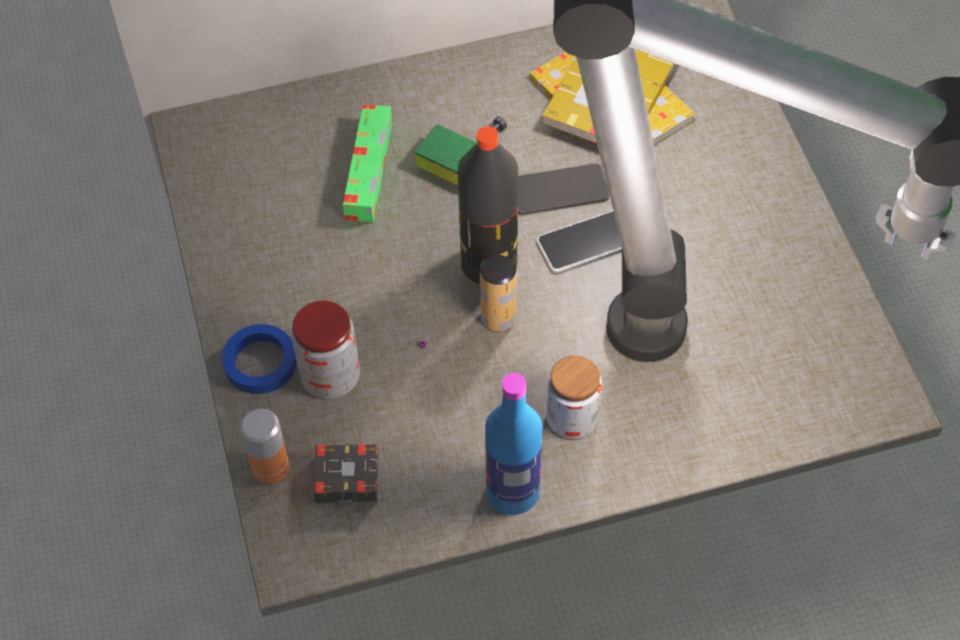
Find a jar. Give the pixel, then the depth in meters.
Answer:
(573, 397), 2.210 meters

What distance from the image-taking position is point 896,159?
11.483 feet

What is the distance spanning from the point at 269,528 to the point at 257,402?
20.6 cm

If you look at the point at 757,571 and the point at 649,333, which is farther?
the point at 757,571

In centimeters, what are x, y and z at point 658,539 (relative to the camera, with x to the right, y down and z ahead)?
(33.7, 41.5, 301.7)

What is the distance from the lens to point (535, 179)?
255.5 centimetres

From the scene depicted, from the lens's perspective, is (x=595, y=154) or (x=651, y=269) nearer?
(x=651, y=269)

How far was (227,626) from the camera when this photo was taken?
115.51 inches

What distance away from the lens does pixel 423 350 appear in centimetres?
239.4

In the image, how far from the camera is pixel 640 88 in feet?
6.36

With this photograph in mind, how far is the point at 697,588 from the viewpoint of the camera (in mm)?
2962

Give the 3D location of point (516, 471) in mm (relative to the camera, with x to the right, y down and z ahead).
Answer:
(49, 203, 2134)

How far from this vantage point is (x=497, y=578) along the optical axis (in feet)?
9.77

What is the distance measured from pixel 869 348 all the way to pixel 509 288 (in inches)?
21.69

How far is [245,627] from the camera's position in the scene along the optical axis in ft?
9.62

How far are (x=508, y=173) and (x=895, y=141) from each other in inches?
22.23

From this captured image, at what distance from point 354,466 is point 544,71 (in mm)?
796
